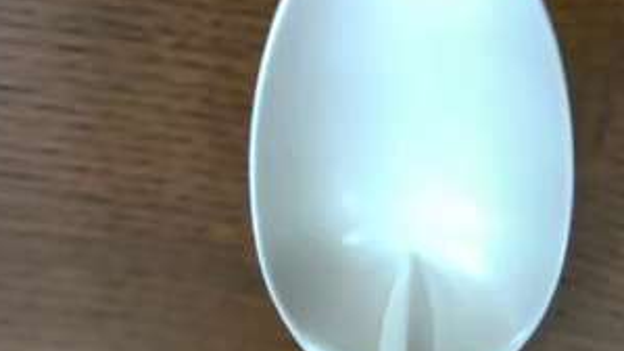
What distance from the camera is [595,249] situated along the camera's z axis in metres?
0.089

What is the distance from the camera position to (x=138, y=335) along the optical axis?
0.100m

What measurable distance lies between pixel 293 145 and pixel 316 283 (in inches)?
0.68

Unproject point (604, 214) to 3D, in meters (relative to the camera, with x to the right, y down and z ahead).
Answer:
(0.040, 0.005, 0.088)

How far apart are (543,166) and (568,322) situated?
2.6 cm

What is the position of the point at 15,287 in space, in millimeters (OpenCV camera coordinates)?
(-41, 16, 101)

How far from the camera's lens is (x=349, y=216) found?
84 millimetres

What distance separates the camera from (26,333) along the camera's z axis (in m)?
0.102

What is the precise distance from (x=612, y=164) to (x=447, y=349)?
3.3 centimetres

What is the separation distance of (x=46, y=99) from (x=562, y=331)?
7.7cm

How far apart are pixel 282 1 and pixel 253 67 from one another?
0.037 feet

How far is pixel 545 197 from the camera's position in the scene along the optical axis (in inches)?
3.21

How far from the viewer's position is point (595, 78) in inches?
3.33

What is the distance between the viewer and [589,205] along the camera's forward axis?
8.8 centimetres

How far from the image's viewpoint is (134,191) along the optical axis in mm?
96

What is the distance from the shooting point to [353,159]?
8.3 cm

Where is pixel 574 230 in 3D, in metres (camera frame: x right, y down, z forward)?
(0.036, 0.008, 0.089)
